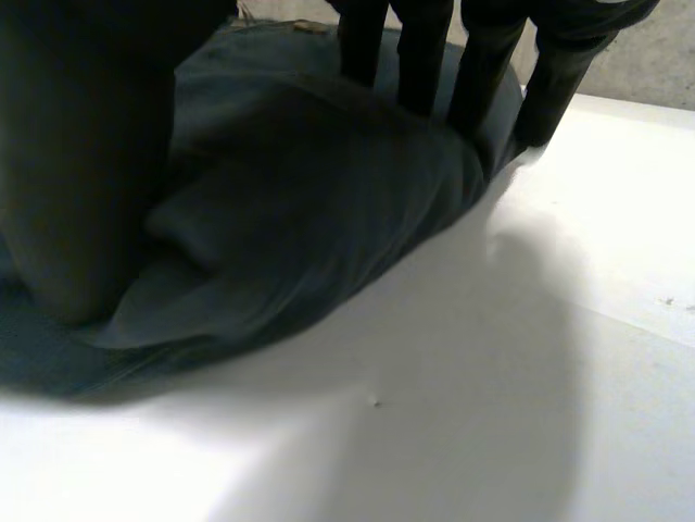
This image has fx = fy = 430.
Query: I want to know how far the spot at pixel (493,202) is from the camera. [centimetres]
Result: About 21.0 cm
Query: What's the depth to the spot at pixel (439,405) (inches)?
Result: About 4.4 in
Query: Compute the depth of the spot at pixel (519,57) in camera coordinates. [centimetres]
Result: About 60.6 cm
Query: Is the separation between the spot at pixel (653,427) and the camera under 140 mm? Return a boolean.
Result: True
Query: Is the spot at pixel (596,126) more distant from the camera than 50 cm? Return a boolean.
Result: False
